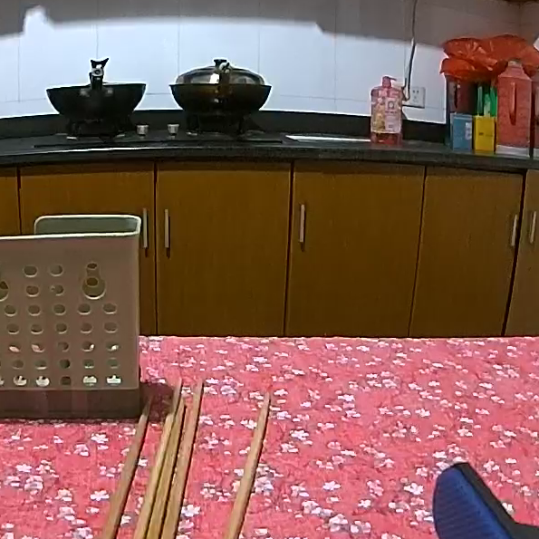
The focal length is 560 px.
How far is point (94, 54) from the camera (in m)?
1.846
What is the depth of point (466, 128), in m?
1.863
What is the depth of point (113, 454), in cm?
37.3
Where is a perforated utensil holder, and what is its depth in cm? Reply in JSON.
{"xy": [49, 302], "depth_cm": 38.0}
